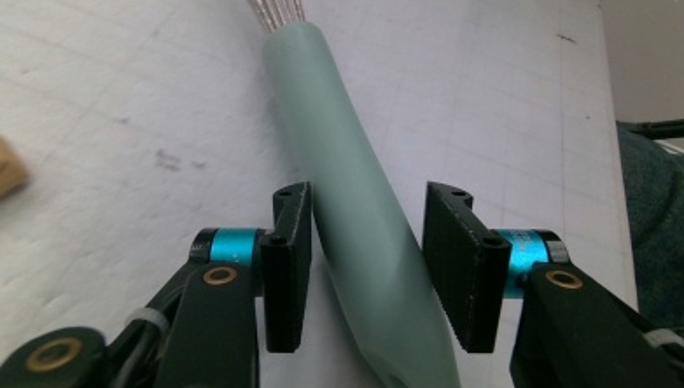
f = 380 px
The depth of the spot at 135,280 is 10 cm.
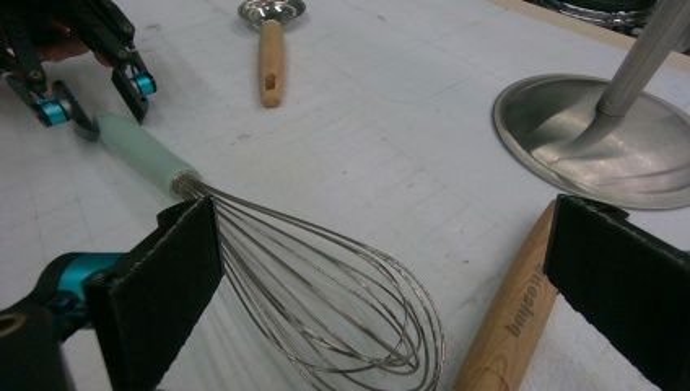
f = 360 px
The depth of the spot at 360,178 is 23 cm.
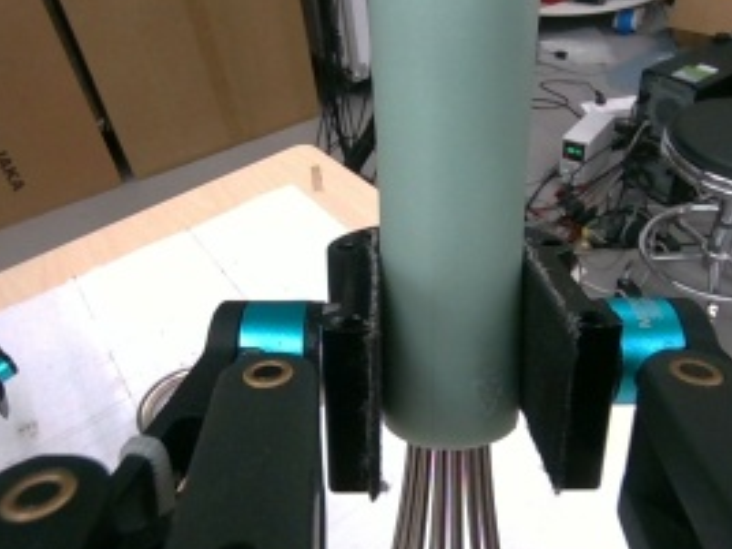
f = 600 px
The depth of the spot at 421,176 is 8 cm.
